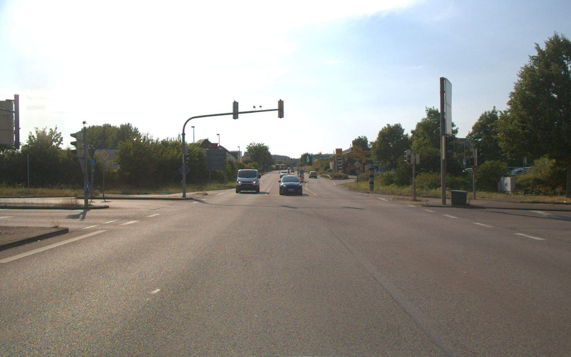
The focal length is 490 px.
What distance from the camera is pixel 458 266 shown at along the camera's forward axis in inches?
336

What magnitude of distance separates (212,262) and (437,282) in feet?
12.9

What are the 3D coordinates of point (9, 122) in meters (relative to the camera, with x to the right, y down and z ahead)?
(-7.38, -1.43, 13.15)

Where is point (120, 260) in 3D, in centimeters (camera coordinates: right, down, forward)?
(-303, 144, 901)

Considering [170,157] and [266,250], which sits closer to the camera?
[266,250]

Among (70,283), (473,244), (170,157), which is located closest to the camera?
(70,283)

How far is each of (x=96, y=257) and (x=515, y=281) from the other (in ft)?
23.9

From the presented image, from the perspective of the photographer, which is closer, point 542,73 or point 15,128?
point 15,128

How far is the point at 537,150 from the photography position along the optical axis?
31395mm

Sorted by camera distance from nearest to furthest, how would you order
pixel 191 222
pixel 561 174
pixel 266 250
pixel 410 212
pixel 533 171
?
pixel 266 250 → pixel 191 222 → pixel 410 212 → pixel 561 174 → pixel 533 171

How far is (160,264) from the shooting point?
8589 millimetres

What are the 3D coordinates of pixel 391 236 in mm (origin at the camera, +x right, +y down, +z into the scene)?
(2792, 1460, 12816)

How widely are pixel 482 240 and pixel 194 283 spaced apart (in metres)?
7.99

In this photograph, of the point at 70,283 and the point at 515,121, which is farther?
the point at 515,121

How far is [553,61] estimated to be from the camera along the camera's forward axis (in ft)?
98.4

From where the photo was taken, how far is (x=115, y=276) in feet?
24.7

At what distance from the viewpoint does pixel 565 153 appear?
98.4 ft

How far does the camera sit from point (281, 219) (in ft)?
58.7

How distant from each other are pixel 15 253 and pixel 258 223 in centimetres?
783

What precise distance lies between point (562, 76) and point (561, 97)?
1.15m

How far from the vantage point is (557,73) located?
29093 mm

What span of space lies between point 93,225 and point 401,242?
9.48 meters

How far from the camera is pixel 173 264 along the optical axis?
28.1ft
